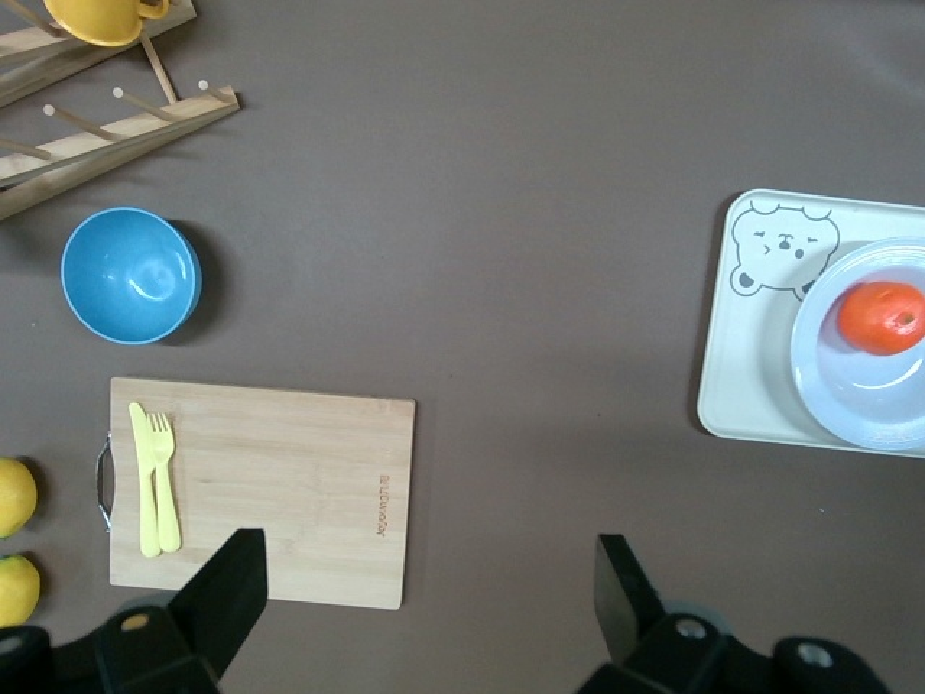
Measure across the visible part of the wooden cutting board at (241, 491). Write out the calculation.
True span ~ 32.4 cm
Edge pixels: (114, 481), (407, 505)
Apparent span = sqrt((407 - 114)**2 + (505 - 481)**2) = 294 px
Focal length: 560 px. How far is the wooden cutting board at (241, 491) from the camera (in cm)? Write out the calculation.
Depth = focal length * true span / apparent span = 560 * 32.4 / 294 = 61.7 cm
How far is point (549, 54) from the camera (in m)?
0.575
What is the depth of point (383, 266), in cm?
59.8
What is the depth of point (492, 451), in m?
0.618
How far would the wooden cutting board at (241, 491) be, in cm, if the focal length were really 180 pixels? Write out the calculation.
Depth = focal length * true span / apparent span = 180 * 32.4 / 294 = 19.8 cm
